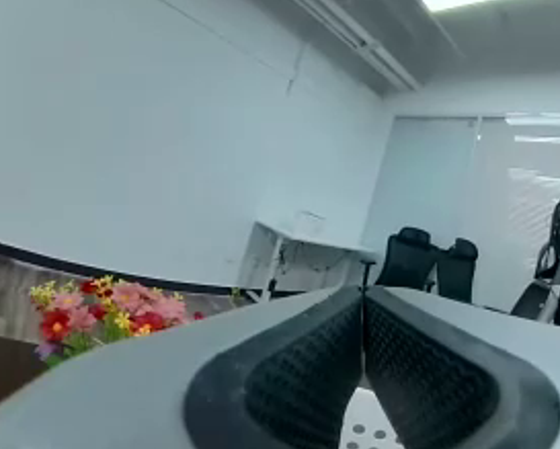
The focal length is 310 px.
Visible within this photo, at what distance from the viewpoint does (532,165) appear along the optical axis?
6.737ft

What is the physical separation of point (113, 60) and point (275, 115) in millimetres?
1435

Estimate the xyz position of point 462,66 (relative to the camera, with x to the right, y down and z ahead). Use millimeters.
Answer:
(1954, -1663, 2647)

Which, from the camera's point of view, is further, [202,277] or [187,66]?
[202,277]

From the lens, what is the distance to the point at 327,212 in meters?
3.338

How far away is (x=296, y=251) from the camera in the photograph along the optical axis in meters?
3.156

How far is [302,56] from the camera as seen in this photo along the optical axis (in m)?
2.760

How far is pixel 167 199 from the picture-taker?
2499 mm

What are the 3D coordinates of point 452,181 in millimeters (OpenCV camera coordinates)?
(1641, -356, 2660)

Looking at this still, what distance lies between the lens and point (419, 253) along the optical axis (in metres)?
2.597

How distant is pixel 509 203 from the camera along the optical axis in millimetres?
2203

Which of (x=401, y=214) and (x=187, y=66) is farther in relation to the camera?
(x=401, y=214)

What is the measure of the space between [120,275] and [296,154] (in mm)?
1853

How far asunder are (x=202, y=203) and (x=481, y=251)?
2.428m

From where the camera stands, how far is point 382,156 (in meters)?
3.384

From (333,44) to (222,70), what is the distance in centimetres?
134.2

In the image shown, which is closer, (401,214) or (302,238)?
(302,238)

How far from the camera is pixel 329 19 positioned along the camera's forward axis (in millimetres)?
2325

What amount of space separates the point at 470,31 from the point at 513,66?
30.75 inches

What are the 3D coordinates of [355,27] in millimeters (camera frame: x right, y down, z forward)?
(620, -1738, 2313)

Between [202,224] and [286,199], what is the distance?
2.728ft
